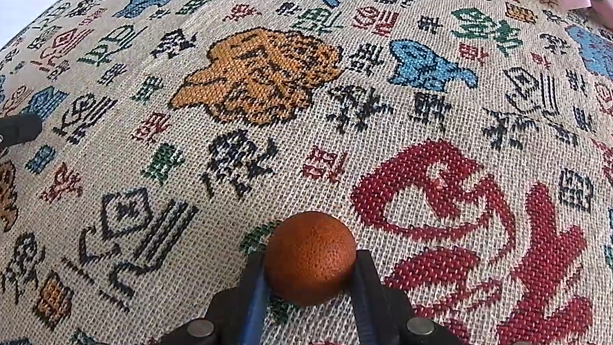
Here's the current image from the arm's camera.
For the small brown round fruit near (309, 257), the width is 2.7cm.
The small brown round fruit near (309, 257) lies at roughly 10.0cm from the camera.
